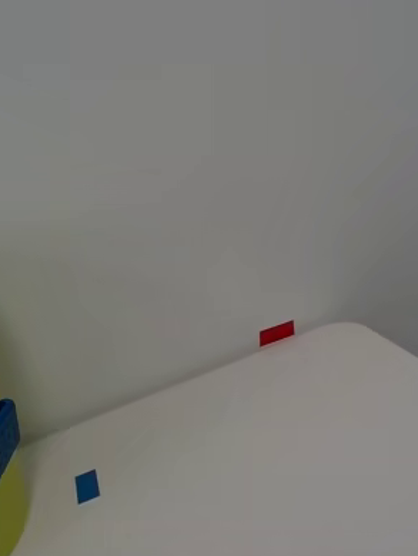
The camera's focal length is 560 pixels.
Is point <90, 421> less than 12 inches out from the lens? No.
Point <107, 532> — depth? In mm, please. Estimated at 438 millimeters.
